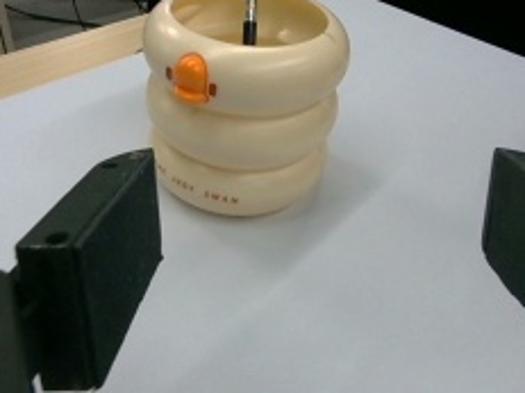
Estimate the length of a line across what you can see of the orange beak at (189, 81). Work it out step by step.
Physical span ≈ 2.0 cm
Opposite edges: (187, 55), (192, 103)
Apparent span = √((192 − 187)² + (103 − 55)²) = 48 px
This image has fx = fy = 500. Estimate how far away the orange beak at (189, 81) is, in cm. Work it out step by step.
Depth = focal length × physical span / apparent span = 500 × 2.0 / 48 = 20.8 cm
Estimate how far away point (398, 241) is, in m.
0.27
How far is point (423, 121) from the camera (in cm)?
37.5
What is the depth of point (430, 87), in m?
0.42
